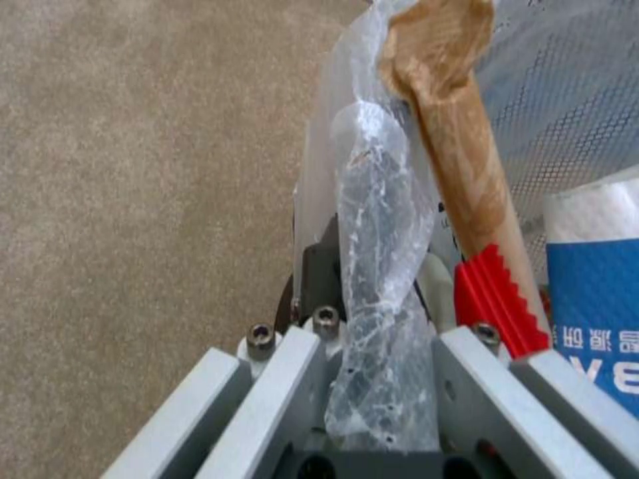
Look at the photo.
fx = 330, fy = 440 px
Query: What's the camera depth reading for the point at (84,370)?
Result: ~32.1 cm.
Query: How far off is the point at (192,408) from whoever took this picture?
Result: ~6.9 cm.
Query: What is the distance between the camera and the point at (607,428)?
Result: ~6.4 cm.
Query: Work out whether the point at (260,438) or the point at (161,387) is the more distant one.
Result: The point at (161,387).
Query: Nearer to camera: the point at (280,33), or the point at (194,144)?
Result: The point at (194,144).
